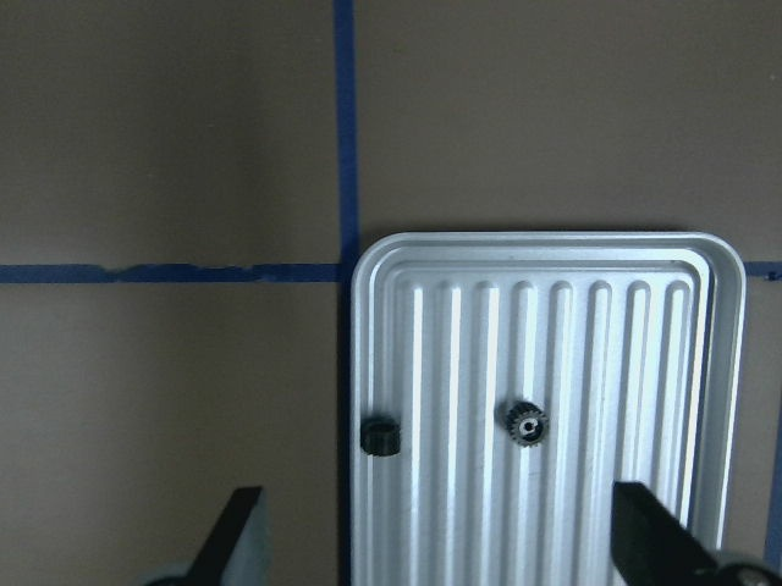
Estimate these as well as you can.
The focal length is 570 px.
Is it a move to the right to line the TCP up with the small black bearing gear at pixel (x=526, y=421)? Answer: yep
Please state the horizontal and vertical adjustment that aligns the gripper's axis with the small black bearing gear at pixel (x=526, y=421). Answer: 5.7 cm right, 2.5 cm down
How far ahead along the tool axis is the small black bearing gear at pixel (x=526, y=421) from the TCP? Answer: about 13.7 cm
